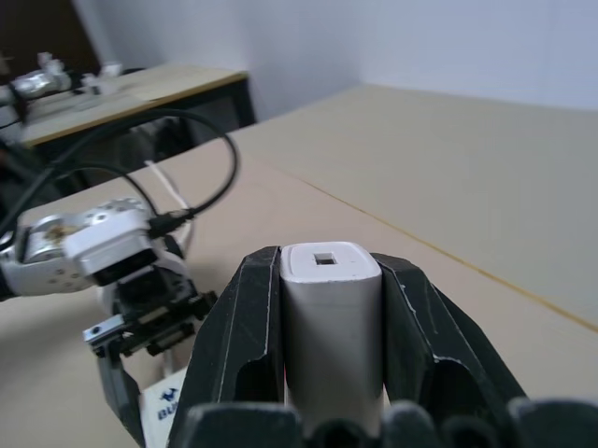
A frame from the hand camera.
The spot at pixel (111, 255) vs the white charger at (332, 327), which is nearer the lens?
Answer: The white charger at (332, 327).
